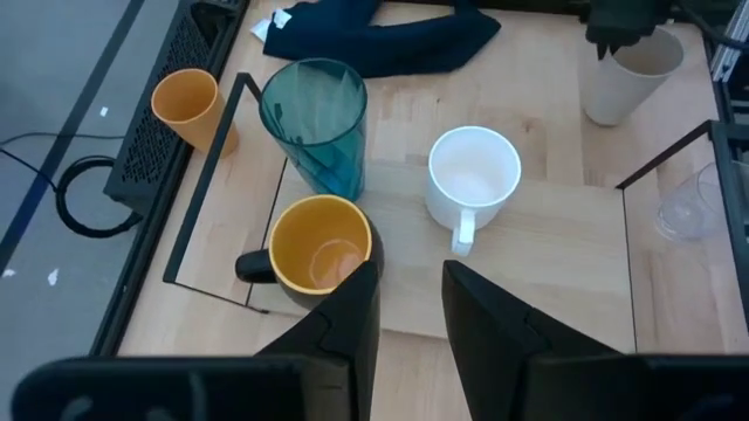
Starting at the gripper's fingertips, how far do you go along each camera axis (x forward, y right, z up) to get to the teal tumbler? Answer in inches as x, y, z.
[10.1, -2.9, 5.1]

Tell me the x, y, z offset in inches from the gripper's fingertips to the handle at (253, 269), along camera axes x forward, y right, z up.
[8.9, -4.7, -1.2]

